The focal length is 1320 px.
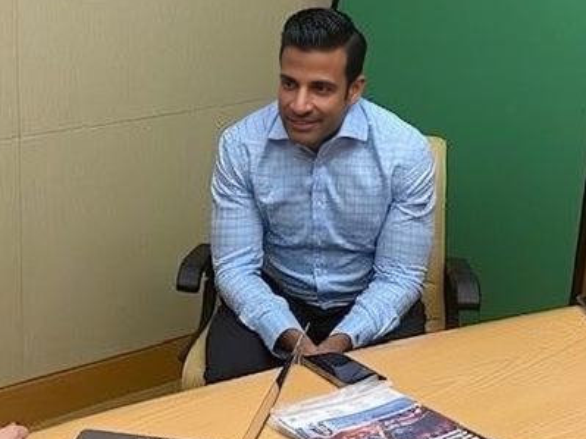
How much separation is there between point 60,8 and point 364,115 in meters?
0.85

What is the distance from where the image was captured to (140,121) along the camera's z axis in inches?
138

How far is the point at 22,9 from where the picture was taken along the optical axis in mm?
3167

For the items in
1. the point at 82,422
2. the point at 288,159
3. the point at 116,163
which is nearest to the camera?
the point at 82,422

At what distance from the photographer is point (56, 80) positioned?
3278 mm

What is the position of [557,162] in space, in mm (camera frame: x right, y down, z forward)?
(650, -143, 3346)

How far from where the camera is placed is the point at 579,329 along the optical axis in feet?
7.81

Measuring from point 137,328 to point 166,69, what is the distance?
73 cm

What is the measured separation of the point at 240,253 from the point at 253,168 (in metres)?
0.19

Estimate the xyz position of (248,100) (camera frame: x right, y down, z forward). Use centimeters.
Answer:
(-13, -34, 376)

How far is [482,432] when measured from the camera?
1.94 m

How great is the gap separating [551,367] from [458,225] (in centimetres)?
136

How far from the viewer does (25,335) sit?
11.2 feet

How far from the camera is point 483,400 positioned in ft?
6.76

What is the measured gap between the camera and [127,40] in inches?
134

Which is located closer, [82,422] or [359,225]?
[82,422]

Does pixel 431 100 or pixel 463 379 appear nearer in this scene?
pixel 463 379

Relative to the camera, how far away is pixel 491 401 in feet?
6.75

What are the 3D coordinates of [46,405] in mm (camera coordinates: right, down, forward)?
(-654, 496, 3483)

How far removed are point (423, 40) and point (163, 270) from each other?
3.12ft

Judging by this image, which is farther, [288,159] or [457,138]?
[457,138]

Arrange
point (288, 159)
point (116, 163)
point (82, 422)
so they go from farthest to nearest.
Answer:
1. point (116, 163)
2. point (288, 159)
3. point (82, 422)

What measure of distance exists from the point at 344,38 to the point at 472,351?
0.84m
